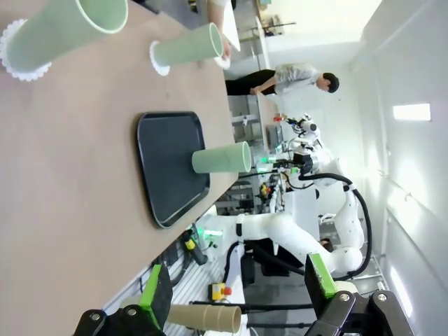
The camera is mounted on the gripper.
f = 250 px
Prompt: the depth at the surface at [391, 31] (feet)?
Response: Around 8.5 feet.

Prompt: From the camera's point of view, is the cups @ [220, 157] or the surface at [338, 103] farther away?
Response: The surface at [338, 103].

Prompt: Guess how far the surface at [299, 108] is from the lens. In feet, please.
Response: Around 16.7 feet.

